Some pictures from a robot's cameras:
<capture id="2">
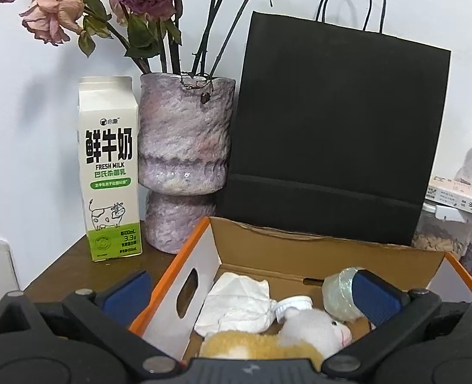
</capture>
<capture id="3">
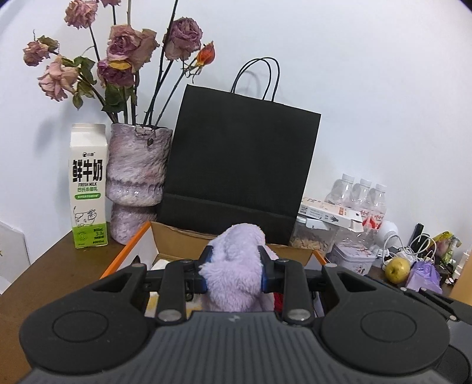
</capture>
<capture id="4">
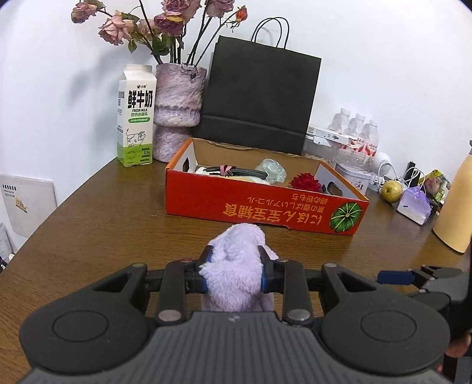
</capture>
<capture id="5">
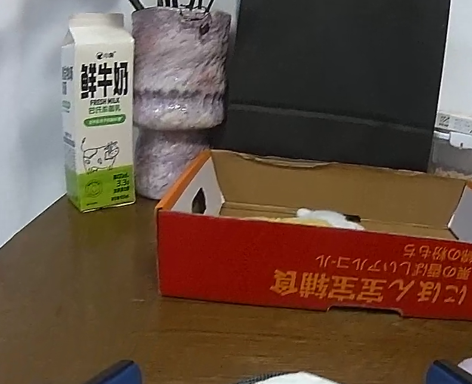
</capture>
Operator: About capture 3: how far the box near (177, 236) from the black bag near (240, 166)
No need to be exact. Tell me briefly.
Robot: Approximately 7 inches.
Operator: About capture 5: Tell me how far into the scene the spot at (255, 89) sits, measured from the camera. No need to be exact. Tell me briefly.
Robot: Estimated at 20 inches.
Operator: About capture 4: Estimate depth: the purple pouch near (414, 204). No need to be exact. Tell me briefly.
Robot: Depth: 18 inches.
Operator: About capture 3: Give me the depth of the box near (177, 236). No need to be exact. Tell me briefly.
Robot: Close to 15 inches.
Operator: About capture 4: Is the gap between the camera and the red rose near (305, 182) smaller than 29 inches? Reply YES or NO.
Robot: YES
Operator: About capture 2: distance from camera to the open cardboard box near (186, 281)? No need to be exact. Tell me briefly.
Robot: That's 12 inches.
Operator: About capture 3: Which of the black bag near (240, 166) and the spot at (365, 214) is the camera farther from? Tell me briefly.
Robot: The spot at (365, 214) is the farther one.
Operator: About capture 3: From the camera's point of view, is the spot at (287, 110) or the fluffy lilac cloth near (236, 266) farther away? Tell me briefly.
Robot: It's the spot at (287, 110).
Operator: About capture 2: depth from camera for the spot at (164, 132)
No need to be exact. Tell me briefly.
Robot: I'd say 14 inches.
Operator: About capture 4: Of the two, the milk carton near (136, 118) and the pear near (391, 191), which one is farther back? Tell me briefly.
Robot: The pear sits farther back.
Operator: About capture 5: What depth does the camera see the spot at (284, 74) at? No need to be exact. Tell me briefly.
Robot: It's 20 inches away.
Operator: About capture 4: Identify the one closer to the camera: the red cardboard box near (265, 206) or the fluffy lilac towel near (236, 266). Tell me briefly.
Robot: The fluffy lilac towel is nearer the lens.
